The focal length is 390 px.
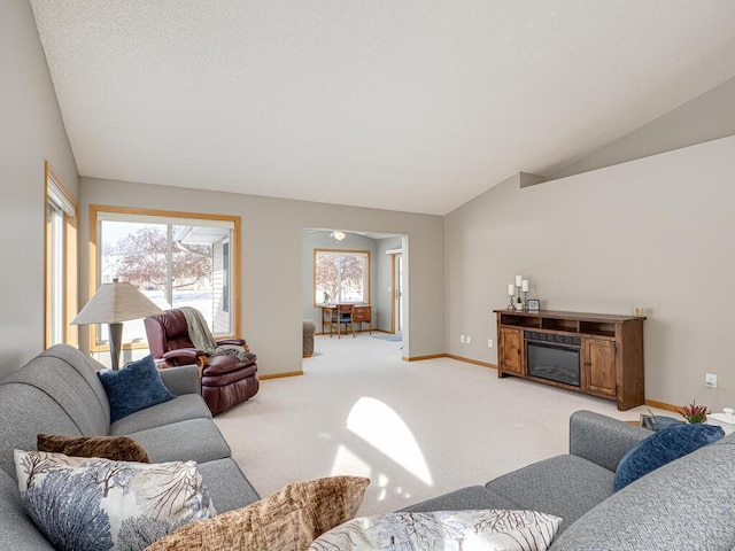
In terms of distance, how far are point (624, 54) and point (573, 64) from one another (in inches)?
15.7

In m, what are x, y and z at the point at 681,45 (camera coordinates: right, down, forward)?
(2.61, -1.91, 3.26)

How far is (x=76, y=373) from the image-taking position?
2020mm

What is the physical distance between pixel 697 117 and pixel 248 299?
534 cm

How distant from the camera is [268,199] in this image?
5184mm

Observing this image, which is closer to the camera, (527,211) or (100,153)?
(100,153)

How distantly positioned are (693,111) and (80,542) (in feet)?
18.4

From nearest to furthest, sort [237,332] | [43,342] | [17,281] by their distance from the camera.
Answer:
[17,281], [43,342], [237,332]

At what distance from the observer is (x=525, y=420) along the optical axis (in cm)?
358

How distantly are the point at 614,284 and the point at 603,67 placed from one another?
2.23 meters

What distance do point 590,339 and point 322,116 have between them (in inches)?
140

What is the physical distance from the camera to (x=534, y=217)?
520 cm

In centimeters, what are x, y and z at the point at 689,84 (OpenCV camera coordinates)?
(314, -186, 383)

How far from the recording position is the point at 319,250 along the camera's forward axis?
941 cm

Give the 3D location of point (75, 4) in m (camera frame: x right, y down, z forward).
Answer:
(-1.70, -1.58, 2.29)

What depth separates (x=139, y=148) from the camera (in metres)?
3.81

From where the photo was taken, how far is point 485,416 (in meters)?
3.71

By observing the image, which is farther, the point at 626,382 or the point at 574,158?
the point at 574,158

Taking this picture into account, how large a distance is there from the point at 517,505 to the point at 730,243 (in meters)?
3.56

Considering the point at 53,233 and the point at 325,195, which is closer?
the point at 53,233

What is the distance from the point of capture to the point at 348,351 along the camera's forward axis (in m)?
7.15

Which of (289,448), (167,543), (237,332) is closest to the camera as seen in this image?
(167,543)

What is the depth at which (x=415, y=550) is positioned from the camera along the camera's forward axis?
659 mm
